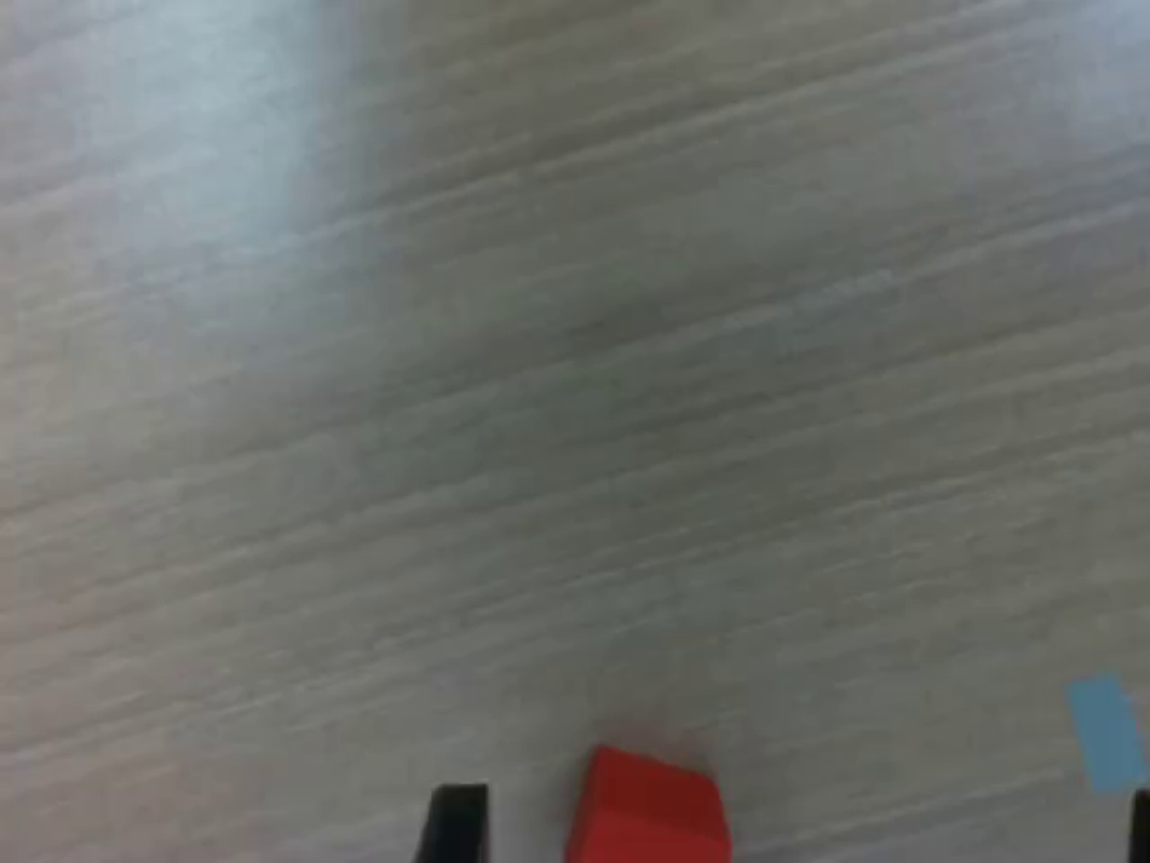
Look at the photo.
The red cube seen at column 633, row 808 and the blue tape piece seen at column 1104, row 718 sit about 95 mm from each other.
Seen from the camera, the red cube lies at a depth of 197 mm.
